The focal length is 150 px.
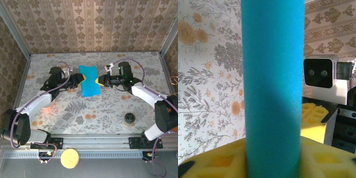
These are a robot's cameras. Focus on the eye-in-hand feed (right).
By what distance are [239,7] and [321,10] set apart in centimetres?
41.6

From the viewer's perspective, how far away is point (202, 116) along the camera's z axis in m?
0.313

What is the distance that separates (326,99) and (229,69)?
0.948 feet

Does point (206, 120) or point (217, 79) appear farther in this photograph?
point (217, 79)

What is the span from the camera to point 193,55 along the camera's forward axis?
30.7cm

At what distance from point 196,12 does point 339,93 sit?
33.3 centimetres

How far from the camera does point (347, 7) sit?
0.647 metres

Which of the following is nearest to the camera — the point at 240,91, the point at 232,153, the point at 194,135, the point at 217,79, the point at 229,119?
the point at 232,153

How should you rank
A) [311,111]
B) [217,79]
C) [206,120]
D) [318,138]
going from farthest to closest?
1. [217,79]
2. [206,120]
3. [311,111]
4. [318,138]

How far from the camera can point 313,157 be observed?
0.212ft

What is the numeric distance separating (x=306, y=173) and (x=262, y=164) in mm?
19

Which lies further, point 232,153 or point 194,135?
point 194,135

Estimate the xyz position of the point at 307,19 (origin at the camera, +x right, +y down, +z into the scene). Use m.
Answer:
(0.200, -0.345, 0.722)

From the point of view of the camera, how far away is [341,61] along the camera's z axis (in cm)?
18.9

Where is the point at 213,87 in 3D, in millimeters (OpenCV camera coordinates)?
(-126, -3, 351)

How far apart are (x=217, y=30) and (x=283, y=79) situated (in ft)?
1.263

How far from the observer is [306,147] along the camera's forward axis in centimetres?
7.4

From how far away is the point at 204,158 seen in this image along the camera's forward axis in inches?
2.63

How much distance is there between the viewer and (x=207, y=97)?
32.9 cm

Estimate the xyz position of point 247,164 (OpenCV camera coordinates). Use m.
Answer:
(-0.009, 0.036, 0.069)

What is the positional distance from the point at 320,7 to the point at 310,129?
727 millimetres

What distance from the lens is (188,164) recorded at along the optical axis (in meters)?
0.063
